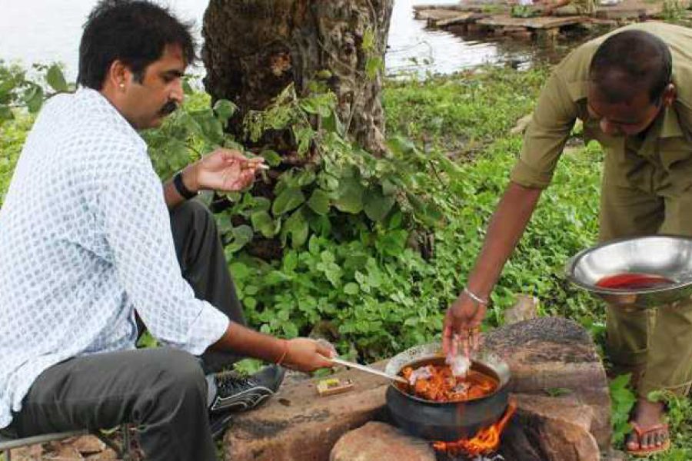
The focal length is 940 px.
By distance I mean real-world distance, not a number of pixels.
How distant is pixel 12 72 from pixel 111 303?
2373 millimetres

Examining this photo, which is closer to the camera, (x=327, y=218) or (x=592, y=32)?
(x=327, y=218)

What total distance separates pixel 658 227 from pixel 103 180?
2.29 meters

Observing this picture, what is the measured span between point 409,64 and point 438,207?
813cm

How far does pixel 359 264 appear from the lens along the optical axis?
4434mm

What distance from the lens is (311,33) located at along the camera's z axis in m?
4.61

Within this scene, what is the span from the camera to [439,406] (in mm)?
2953

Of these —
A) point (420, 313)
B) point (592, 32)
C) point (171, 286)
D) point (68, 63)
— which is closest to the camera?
point (171, 286)

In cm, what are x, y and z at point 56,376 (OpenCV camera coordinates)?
(-84, 42, 274)

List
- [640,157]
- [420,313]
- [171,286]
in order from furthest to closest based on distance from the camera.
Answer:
[420,313], [640,157], [171,286]

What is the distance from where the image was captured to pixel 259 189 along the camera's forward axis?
476 cm

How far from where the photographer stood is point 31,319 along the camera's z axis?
9.09 ft

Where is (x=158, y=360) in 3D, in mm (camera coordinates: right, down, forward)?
(-547, 379, 2746)

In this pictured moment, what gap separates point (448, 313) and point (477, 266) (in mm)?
203

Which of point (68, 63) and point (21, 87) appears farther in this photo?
point (68, 63)

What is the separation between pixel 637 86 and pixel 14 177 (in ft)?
6.40

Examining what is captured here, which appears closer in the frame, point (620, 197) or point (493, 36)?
point (620, 197)

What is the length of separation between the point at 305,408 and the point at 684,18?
42.6 ft

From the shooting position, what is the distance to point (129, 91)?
2873 mm

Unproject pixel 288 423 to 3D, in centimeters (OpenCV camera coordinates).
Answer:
(-20, 67, 326)

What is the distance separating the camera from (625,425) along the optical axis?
371 cm

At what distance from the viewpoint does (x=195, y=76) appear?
438cm

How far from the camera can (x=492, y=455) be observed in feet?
10.3
